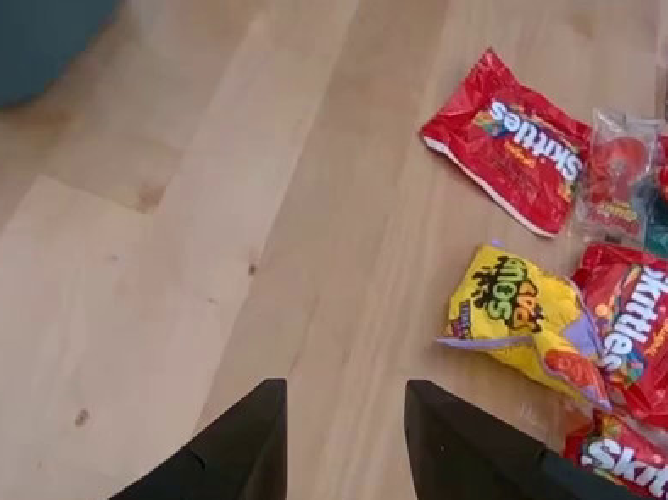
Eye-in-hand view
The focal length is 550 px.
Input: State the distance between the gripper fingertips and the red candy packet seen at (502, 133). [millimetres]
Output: The separation between the fingertips and the red candy packet seen at (502, 133) measures 212 mm.
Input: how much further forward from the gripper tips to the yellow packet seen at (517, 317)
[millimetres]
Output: Looking down the gripper's axis, the fingertips are behind the yellow packet seen at (517, 317) by 106 mm.
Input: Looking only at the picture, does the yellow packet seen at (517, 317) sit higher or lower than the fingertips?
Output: The yellow packet seen at (517, 317) is higher in the picture.
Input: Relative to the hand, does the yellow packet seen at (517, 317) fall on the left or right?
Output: Horizontally, the yellow packet seen at (517, 317) is offset from the gripper to the right.
